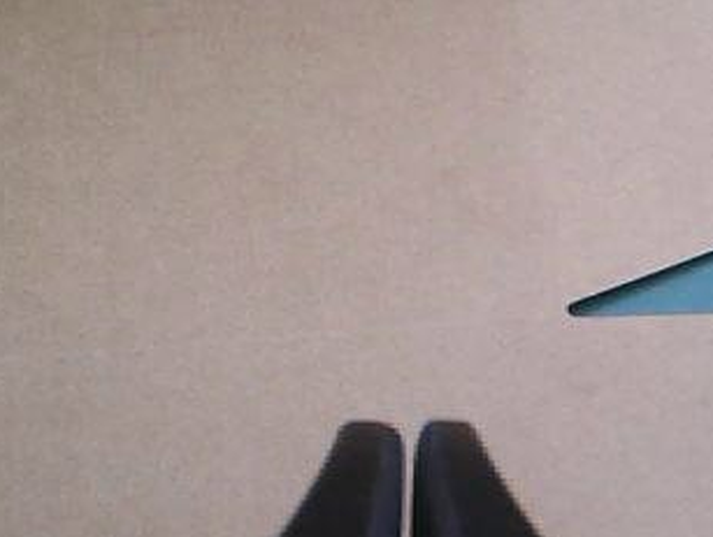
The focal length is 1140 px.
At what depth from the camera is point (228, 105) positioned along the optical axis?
0.258m

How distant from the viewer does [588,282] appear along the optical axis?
0.806 ft

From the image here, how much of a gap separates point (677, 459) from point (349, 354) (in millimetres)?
69

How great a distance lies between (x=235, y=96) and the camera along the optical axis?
0.851 feet

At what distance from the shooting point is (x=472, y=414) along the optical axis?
0.235m

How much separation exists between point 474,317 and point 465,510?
0.145 meters

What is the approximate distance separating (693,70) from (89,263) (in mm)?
144

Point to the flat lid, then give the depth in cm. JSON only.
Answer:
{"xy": [231, 47], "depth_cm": 26.4}

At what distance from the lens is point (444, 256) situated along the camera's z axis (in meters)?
0.247

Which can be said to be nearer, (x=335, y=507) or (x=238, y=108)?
(x=335, y=507)

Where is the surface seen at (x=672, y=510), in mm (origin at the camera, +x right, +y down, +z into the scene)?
(62, 48, 229)

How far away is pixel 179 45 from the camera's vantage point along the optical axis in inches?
10.36

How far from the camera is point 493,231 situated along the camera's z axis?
250mm

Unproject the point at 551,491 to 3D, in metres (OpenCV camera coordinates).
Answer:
(0.039, 0.044, 0.230)

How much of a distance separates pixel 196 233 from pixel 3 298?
0.135ft

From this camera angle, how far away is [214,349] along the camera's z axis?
23.7 cm

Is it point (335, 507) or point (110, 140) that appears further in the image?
point (110, 140)

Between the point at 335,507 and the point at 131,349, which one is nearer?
the point at 335,507
